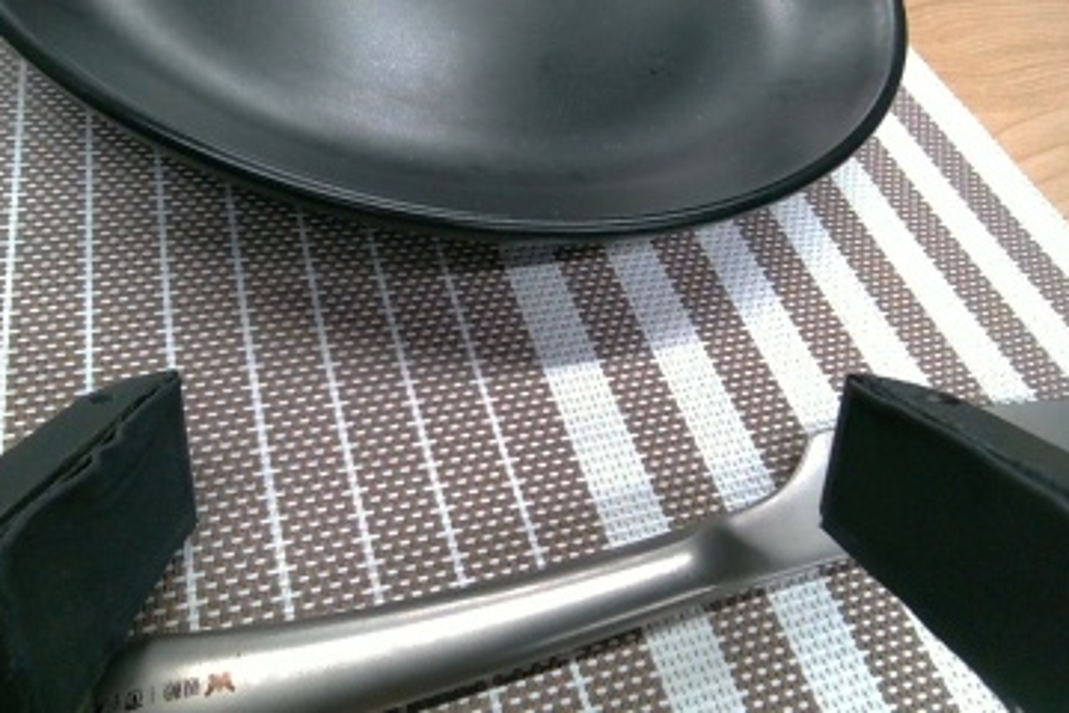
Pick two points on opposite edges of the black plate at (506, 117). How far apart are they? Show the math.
Physical span ≈ 13.7 cm
Opposite edges: (120, 118), (877, 118)
Span in pixels = 877 − 120 = 757 px
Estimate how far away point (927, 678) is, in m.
0.100
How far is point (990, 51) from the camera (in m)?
0.199
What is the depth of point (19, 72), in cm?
13.5
